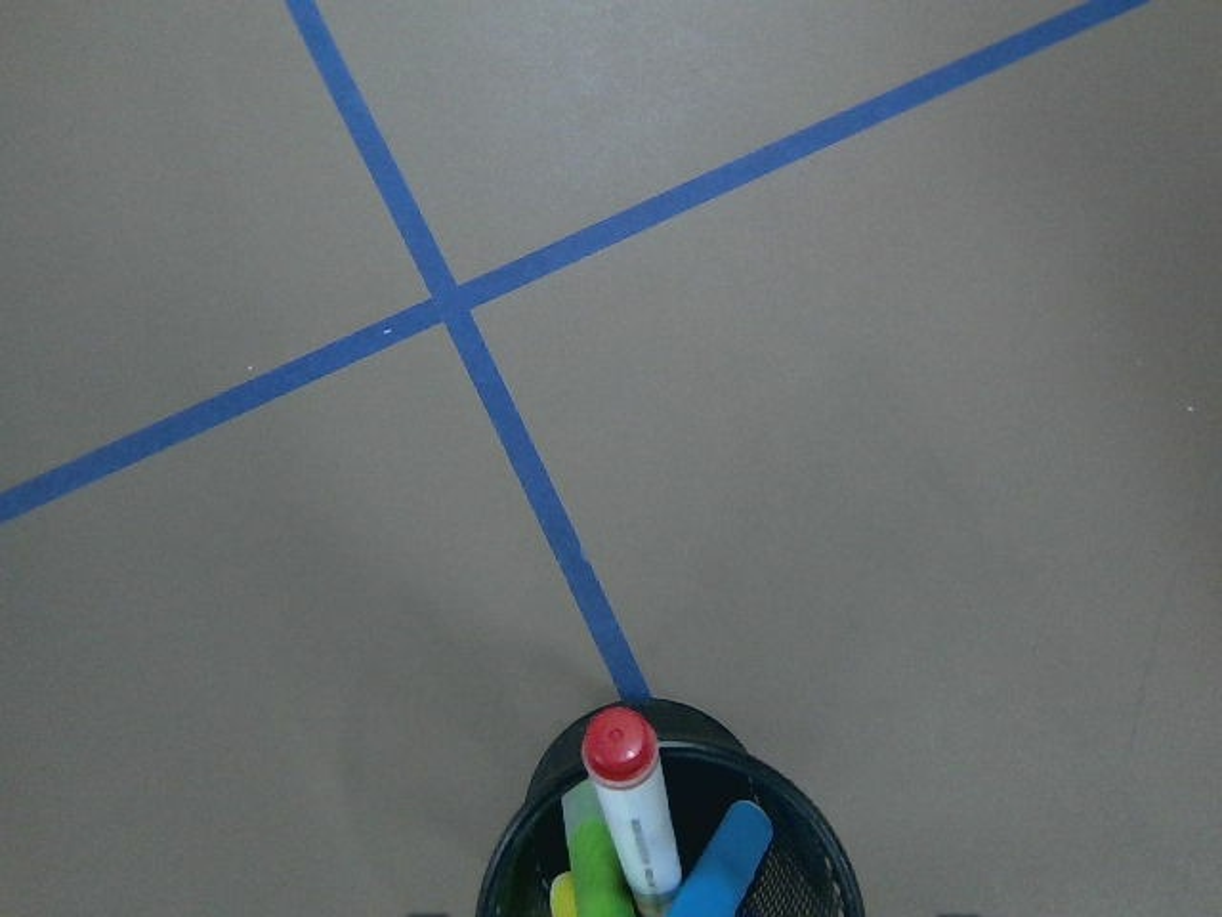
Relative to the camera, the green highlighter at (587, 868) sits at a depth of 10 in.
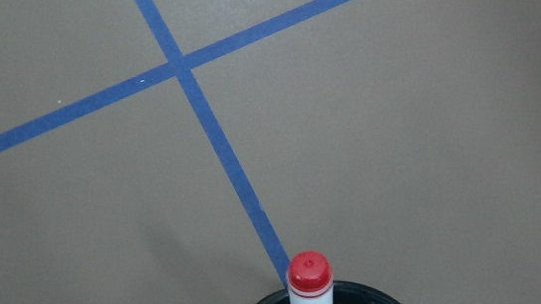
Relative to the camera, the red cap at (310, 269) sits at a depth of 6 in.
